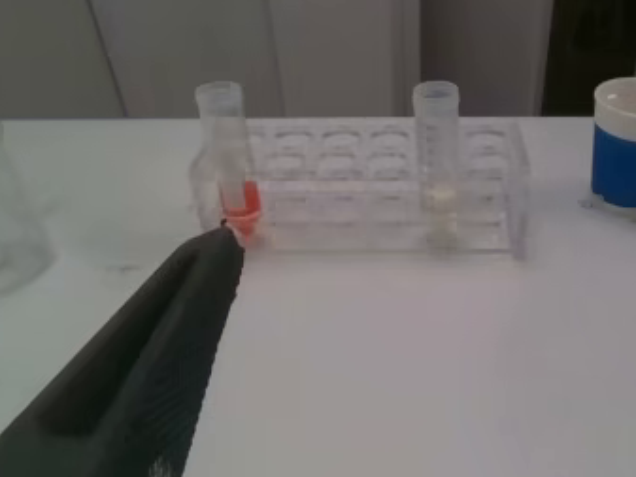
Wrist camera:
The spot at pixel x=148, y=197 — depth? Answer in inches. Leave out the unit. 22.4
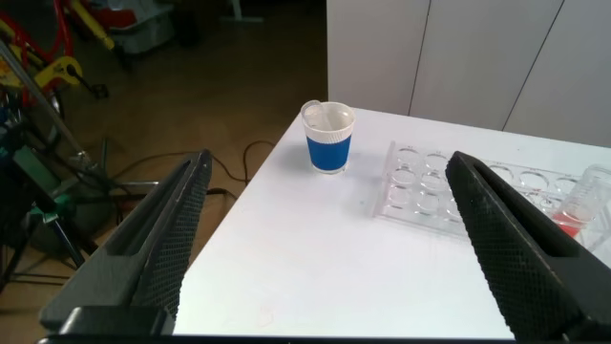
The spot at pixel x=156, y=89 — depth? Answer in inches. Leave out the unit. 92.7
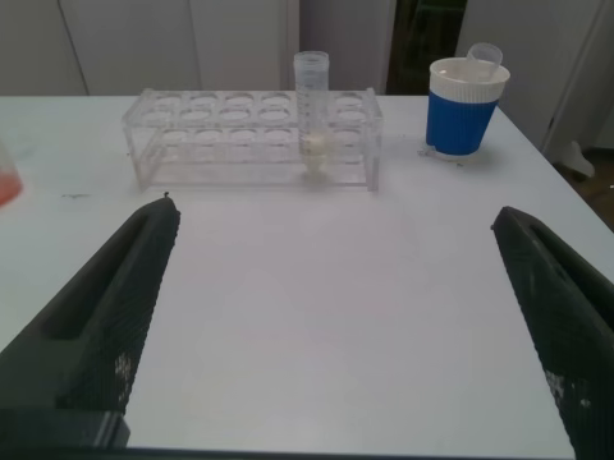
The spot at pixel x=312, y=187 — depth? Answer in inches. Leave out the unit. 16.4
